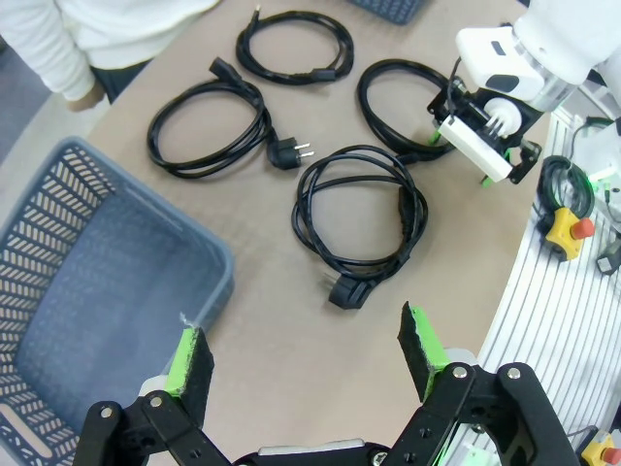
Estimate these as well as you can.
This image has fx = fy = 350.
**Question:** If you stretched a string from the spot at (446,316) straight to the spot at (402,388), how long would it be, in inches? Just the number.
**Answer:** 4

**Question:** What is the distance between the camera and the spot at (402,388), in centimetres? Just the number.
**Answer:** 38

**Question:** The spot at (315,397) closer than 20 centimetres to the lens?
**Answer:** No.

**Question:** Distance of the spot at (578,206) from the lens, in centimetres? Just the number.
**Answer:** 61

